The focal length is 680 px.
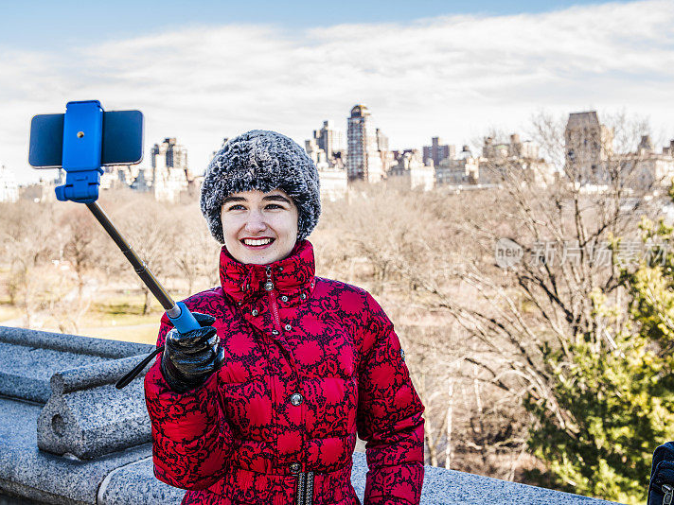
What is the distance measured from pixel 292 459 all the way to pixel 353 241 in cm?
2024

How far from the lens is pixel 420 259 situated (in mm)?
18803

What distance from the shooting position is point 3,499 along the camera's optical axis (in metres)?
2.81

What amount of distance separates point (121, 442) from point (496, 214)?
48.4 ft

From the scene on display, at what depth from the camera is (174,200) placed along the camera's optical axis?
53.3m

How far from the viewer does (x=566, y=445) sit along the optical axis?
30.9ft

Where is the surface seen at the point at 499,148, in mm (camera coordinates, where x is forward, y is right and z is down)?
(15872, 3769, -2407)

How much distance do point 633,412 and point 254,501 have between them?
8061 mm

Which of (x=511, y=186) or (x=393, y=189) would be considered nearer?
(x=511, y=186)

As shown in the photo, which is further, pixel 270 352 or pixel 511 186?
pixel 511 186

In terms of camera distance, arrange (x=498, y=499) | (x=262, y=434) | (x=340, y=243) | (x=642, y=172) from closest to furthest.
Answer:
(x=262, y=434)
(x=498, y=499)
(x=642, y=172)
(x=340, y=243)

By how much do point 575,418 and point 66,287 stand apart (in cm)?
3372

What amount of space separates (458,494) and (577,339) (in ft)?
37.3

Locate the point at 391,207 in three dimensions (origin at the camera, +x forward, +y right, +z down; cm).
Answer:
(2992, 239, -197)

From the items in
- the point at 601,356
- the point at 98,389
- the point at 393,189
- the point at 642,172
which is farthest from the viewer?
the point at 393,189

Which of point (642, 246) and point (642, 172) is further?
point (642, 172)

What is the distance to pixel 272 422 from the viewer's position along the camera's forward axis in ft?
5.11

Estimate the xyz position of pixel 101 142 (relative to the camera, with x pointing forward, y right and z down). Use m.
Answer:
(1.13, -0.39, -0.18)

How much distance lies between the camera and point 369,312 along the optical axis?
1708 mm

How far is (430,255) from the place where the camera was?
16552mm

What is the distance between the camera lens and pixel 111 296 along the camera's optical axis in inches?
1767

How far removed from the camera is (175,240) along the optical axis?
1458 inches

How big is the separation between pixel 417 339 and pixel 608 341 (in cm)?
577
